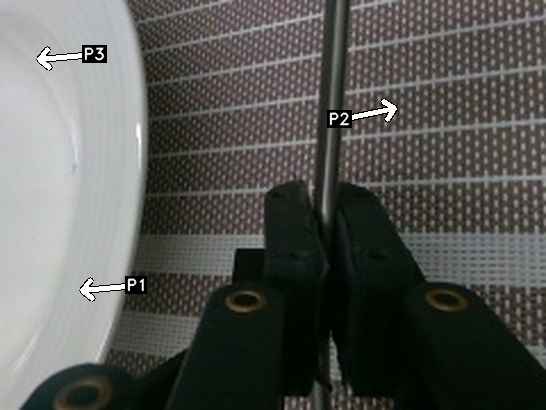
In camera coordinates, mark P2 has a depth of 4.9 inches.
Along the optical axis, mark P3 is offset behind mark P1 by 1.9 inches.
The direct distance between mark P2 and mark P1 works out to 3.4 inches.
